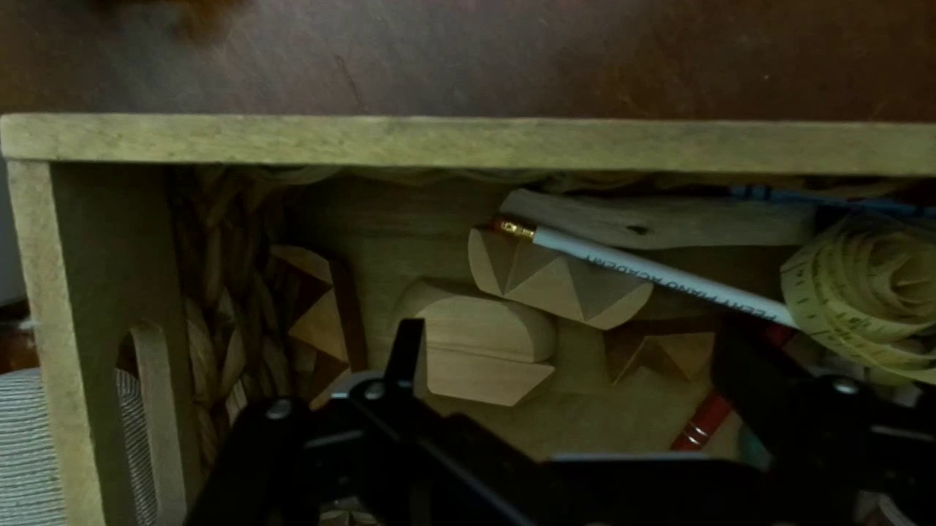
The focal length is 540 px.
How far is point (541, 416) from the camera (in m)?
0.25
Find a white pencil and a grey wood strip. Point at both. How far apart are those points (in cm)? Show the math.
White pencil: pixel (658, 277), depth ~ 20.6 cm
Grey wood strip: pixel (672, 219), depth ~ 20.5 cm
Difference in the image plane ~ 2.3 cm
Depth difference = 20.6 - 20.5 = 0.1 cm
Straight-line distance = sqrt(difference in the image plane**2 + depth difference**2) = sqrt(2.3**2 + 0.1**2) = 2.3 cm
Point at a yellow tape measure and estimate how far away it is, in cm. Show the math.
Pixel: (867, 284)
Opposite edges: (858, 215), (858, 362)
Size in the image = 362 - 215 = 147 px
Physical size ~ 4.9 cm
Depth = focal length * physical size / size in the image = 540 * 4.9 / 147 = 18.0 cm
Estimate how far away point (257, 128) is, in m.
0.12
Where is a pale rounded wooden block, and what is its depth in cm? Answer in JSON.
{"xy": [483, 328], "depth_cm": 21.7}
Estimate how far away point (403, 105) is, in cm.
23.0
